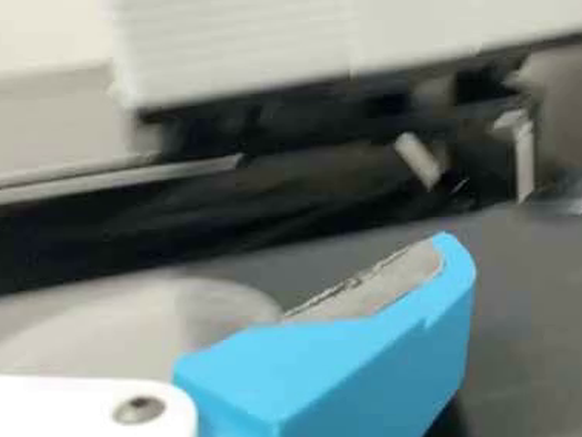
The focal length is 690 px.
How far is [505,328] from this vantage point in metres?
0.214

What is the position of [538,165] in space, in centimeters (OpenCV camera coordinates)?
(19.3, -4.1, 52.5)

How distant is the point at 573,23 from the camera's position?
1.536ft

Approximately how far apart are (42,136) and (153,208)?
38.0 centimetres

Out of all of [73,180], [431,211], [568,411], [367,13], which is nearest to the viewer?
[568,411]

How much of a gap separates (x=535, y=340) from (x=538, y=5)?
1.007 ft

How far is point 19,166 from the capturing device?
0.451 m

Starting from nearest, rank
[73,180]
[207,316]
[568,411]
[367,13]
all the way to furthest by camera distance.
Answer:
[568,411] → [207,316] → [367,13] → [73,180]

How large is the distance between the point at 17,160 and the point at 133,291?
253mm

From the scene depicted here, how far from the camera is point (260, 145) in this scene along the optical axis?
0.441m

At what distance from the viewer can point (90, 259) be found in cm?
79.2

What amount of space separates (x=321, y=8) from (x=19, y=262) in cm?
56.3

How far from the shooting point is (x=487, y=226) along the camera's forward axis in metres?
0.280

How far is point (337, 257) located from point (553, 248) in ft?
0.267

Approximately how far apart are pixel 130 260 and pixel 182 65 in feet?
1.441

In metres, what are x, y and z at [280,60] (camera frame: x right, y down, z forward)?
(-0.006, -0.086, 0.376)

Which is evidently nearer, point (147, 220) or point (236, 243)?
point (236, 243)

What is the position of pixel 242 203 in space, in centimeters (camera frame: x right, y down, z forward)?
(-6.0, -1.8, 87.3)

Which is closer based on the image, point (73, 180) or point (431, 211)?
point (73, 180)

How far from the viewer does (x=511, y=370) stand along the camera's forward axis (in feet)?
0.642

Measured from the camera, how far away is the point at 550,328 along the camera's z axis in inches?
8.27

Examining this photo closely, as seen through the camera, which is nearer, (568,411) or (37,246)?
(568,411)

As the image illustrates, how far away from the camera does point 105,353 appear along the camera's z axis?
8.85 inches
